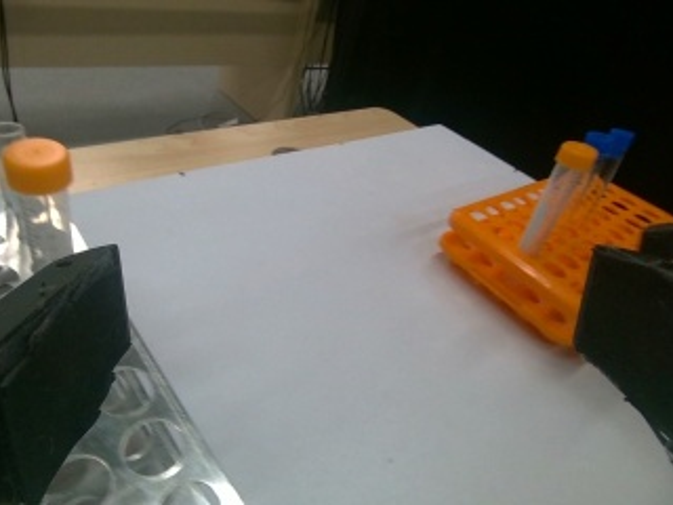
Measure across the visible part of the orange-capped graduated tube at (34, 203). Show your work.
Actual size: about 1.9 cm
Endpoints: (14, 208), (66, 196)
Size in pixels = sqrt((66 - 14)^2 + (208 - 196)^2) = 53 px
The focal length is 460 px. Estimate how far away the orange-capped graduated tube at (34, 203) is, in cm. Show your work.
Distance from the camera = focal length * actual size / size in pixels = 460 * 1.9 / 53 = 16.5 cm
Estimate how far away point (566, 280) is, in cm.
31.3
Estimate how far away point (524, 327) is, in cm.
34.3
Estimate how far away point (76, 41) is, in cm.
135.2
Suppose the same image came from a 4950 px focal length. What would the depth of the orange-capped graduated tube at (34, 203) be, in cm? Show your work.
Distance from the camera = focal length * actual size / size in pixels = 4950 * 1.9 / 53 = 177.5 cm
